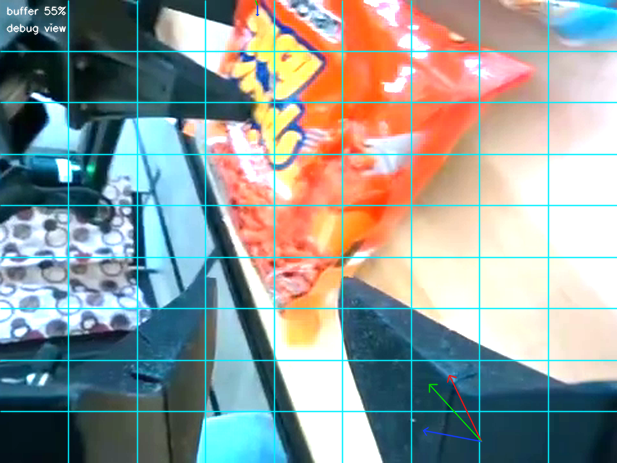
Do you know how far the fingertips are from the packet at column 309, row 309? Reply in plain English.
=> About 7.8 cm straight-line.
